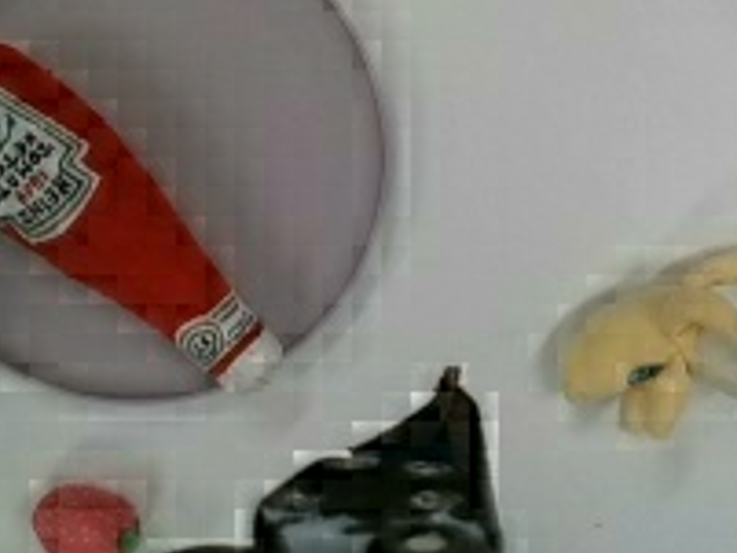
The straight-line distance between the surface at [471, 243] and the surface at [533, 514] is 14.4 centimeters.
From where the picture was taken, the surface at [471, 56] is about 57.9 centimeters away.
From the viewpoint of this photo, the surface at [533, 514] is 58.5 centimeters away.
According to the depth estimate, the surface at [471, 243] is 58.1 centimeters from the camera.
